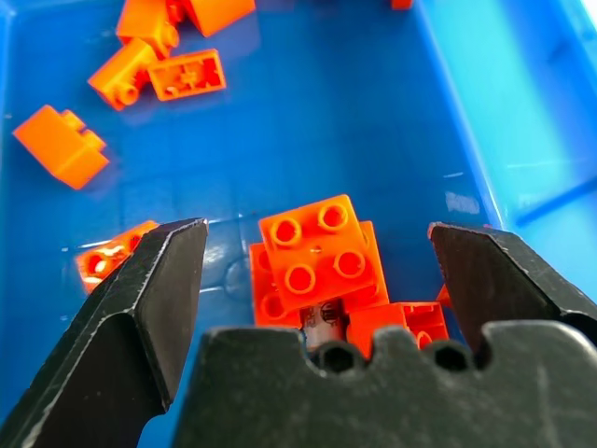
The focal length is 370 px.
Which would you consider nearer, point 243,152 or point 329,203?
point 329,203

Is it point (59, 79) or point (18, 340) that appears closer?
point (18, 340)

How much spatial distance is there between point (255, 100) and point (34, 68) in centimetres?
11.3

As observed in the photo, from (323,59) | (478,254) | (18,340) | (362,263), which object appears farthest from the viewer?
(323,59)

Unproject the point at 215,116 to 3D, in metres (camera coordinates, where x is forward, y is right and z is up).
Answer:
(0.166, -0.035, 0.049)

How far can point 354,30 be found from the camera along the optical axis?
176 millimetres

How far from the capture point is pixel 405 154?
15.2 centimetres

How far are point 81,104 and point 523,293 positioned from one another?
19.0cm

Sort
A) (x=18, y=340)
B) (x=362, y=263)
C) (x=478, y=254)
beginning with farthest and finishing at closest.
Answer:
(x=18, y=340) → (x=362, y=263) → (x=478, y=254)

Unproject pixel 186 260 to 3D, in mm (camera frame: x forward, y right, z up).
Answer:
(85, -25, -9)

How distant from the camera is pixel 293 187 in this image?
153 mm

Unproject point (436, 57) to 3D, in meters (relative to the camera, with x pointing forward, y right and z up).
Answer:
(0.163, 0.064, 0.074)

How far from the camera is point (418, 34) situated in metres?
0.169

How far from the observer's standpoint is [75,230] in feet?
0.498

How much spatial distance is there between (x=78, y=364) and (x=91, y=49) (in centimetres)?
18.4

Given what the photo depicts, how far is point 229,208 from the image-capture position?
151mm

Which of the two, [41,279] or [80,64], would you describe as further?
[80,64]

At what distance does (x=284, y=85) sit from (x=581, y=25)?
0.360 feet

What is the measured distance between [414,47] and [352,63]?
29 mm

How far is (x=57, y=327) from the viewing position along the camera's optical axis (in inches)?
5.48

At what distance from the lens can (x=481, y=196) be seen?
139mm

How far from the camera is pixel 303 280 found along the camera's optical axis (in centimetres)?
11.2

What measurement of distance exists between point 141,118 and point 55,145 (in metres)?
0.037
